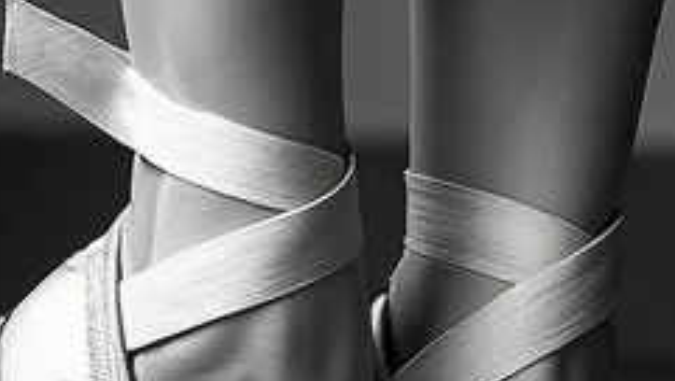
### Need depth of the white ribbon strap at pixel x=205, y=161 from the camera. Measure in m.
~1.64 metres.

